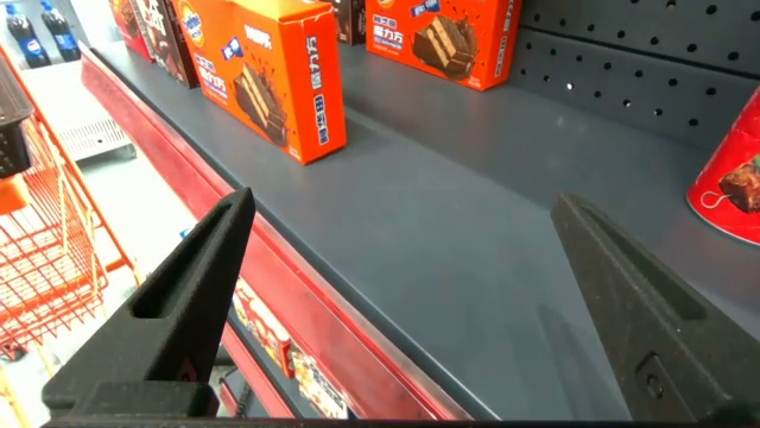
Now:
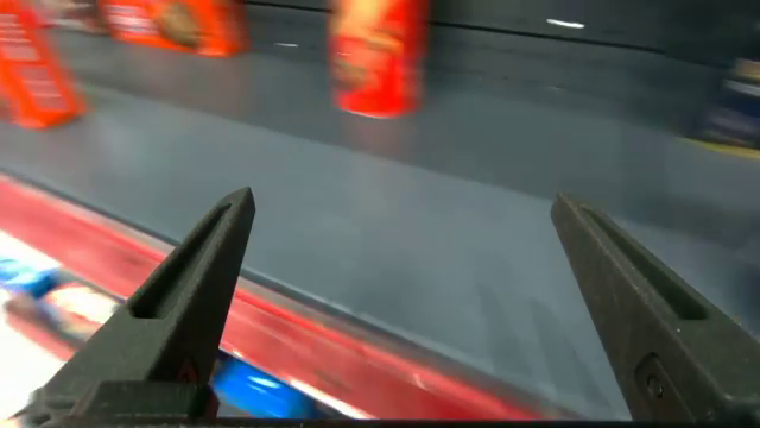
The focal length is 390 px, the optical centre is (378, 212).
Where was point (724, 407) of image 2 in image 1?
on the gripper
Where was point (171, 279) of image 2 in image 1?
on the gripper
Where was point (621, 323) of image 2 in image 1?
on the gripper
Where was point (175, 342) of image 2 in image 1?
on the gripper
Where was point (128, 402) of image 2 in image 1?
on the gripper
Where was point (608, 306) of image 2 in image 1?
on the gripper
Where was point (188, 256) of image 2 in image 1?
on the gripper
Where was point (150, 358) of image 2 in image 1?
on the gripper
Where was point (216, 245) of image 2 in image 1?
on the gripper
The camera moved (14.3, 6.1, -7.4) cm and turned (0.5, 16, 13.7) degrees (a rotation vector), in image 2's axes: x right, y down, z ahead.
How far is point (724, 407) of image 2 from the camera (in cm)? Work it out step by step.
Match in image 1: it moves with the camera, so can't triangulate
Depth ≈ 6.3 cm
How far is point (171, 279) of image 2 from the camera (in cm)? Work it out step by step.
Match in image 1: it moves with the camera, so can't triangulate
Depth ≈ 8.7 cm
